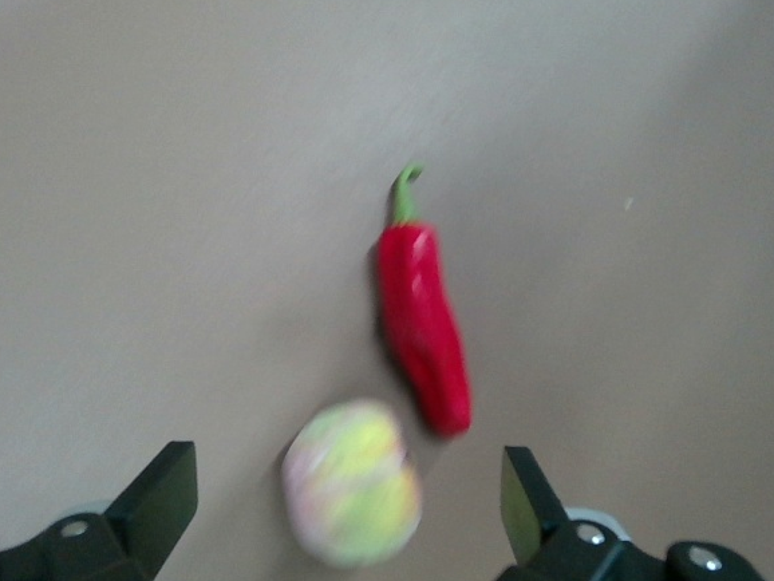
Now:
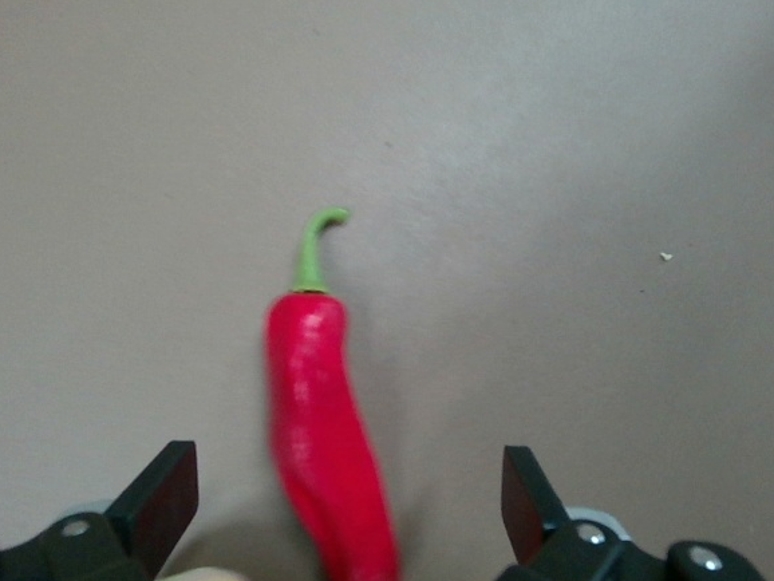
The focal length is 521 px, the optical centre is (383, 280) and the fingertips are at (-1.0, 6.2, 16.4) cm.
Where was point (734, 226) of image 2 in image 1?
[671, 185]
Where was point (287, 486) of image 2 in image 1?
[400, 352]
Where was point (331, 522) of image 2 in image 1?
[434, 374]
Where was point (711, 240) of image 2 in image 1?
[656, 194]
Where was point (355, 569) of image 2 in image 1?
[452, 404]
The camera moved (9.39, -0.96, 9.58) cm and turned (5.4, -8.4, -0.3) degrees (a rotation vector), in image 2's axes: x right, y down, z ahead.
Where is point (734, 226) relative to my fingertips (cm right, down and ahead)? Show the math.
Same point in image 1: (671, 185)
Lens distortion: small
With the camera's turn undone = (671, 185) rotated by (-5.4, 8.4, 0.3) degrees = (776, 230)
Shift in x = 776 − 734 = 42 px
Pixels from centre = 776 − 383 = 393 px
Depth = (focal length × move right − pixels from centre × move ahead) / shift = (521 × 9.39 − 393 × 9.58) / 42 = (4892.19 − 3764.94) / 42 = 1127.25 / 42 = 26.8 cm
Right of the camera ≈ 18.3 cm
Down from the camera ≈ -2.8 cm
Offset = (right, down, depth) − fingertips = (18.3, -2.8, 26.8) − (-1.0, 6.2, 16.4) = (19.3, -9.0, 10.4) cm
Between the fingers? no
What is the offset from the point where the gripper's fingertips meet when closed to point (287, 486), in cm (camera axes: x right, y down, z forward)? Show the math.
Same point in image 1: (400, 352)
Lens distortion: small
With the camera's turn undone = (400, 352) rotated by (-5.4, 8.4, 0.3) degrees = (478, 405)
Shift in x = 478 − 287 = 191 px
Pixels from centre = 478 − 383 = 95 px
Depth = (focal length × move right − pixels from centre × move ahead) / shift = (521 × 9.39 − 95 × 9.58) / 191 = (4892.19 − 910.1) / 191 = 3982.09 / 191 = 20.8 cm
Right of the camera = (x − centre x) × depth / focal length = (287 − 383) × 20.8 / 521 = -3.8 cm
Down from the camera = (y − centre y) × depth / focal length = (486 − 280) × 20.8 / 521 = 8.2 cm
Offset = (right, down, depth) − fingertips = (-3.8, 8.2, 20.8) − (-1.0, 6.2, 16.4) = (-2.8, 2.0, 4.4) cm
Between the fingers? no
